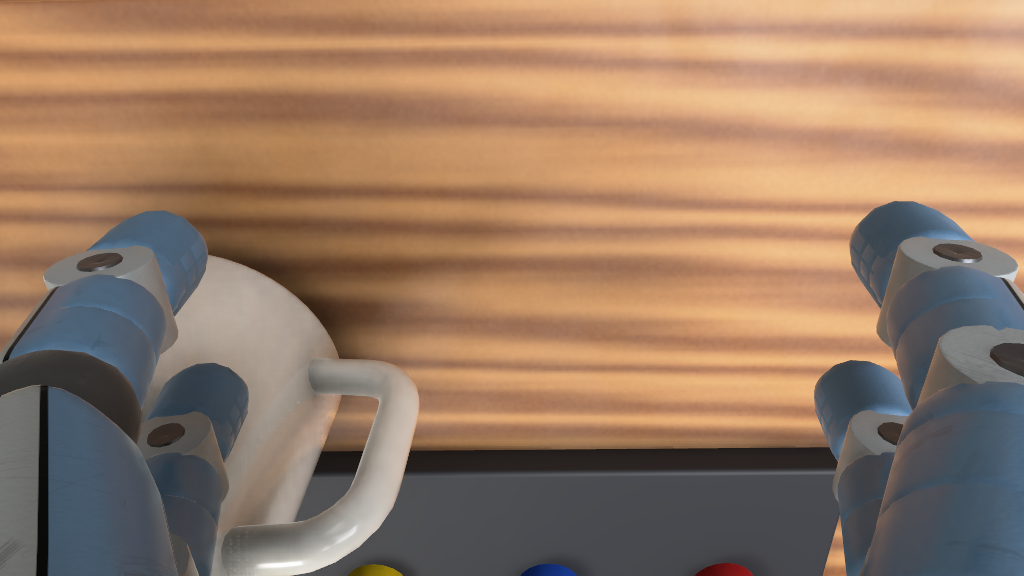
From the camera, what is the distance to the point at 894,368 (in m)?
0.222

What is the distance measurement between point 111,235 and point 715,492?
207mm

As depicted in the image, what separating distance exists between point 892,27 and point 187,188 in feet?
0.697

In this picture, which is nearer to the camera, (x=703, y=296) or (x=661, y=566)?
(x=703, y=296)

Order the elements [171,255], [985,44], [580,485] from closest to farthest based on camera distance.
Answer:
1. [171,255]
2. [985,44]
3. [580,485]

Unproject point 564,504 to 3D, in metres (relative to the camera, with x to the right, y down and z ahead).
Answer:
(0.020, 0.081, 0.235)

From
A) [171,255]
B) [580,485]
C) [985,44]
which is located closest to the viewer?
[171,255]

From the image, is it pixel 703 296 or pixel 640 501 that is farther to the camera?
pixel 640 501

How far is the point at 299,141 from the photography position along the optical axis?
189mm

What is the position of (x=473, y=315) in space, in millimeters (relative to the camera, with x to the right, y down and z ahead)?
(-13, 9, 215)

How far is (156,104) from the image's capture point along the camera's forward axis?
18.5 cm

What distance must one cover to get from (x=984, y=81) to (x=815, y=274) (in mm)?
70

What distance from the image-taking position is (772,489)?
23.0cm

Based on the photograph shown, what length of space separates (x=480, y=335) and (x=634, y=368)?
2.22 inches

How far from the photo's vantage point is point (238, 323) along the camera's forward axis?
17.5 cm

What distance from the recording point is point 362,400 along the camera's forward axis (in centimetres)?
23.2

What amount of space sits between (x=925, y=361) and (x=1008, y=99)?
0.148 meters

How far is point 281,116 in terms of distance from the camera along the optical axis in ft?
0.611

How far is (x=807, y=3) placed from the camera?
171 mm

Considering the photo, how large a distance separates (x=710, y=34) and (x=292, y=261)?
0.479 feet

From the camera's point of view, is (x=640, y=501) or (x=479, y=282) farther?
(x=640, y=501)

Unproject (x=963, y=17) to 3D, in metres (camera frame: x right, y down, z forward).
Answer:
(0.124, -0.074, 0.172)

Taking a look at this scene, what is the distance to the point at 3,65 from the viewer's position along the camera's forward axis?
181 millimetres
